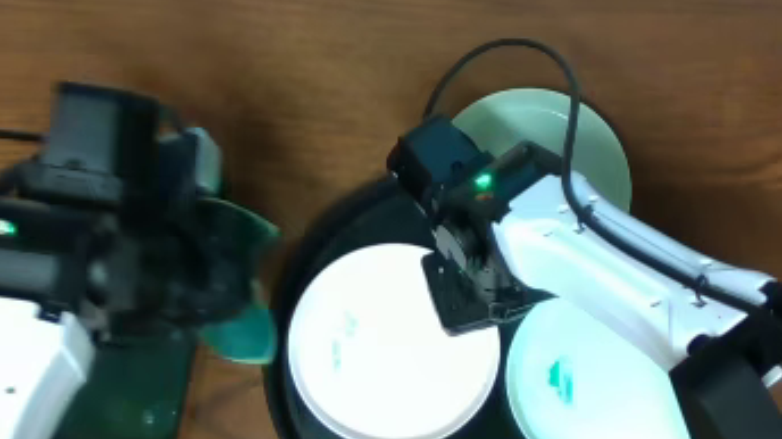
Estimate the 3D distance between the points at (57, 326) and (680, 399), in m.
0.29
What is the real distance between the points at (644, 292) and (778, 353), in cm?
7.1
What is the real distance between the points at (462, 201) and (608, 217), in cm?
10.1
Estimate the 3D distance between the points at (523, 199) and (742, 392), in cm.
20.2
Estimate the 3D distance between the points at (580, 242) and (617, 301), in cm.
4.6
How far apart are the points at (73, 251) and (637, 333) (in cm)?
29.3
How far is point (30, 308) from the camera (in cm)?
48.2
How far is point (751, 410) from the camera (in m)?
0.47
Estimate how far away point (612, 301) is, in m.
0.56
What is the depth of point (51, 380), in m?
0.48
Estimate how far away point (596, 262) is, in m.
0.57
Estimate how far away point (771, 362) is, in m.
0.52
